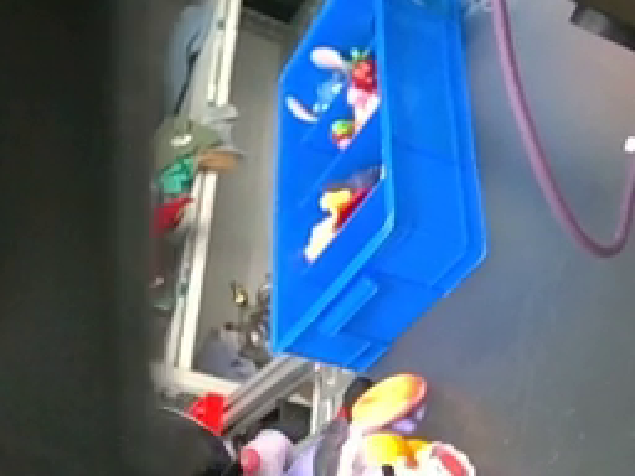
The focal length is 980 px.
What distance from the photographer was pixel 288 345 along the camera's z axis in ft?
2.62

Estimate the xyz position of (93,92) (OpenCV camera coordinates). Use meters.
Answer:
(-0.024, -0.015, 0.105)

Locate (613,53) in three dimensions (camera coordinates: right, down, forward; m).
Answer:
(0.191, -0.117, 0.666)

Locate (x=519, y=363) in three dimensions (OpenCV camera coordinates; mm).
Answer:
(133, 84, 647)

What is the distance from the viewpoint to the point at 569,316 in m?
0.61

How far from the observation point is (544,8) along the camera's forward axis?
77.2 centimetres

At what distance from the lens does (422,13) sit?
0.87m

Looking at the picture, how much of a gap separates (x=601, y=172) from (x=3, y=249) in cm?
57.4

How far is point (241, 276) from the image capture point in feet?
7.93

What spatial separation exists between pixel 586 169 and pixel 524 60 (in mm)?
154

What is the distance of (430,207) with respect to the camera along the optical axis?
731 mm

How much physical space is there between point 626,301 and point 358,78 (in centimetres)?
39.8

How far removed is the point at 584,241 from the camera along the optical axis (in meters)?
0.57

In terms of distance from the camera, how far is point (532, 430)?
0.61 meters

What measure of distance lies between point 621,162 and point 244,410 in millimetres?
467

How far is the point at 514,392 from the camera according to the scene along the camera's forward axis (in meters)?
0.64
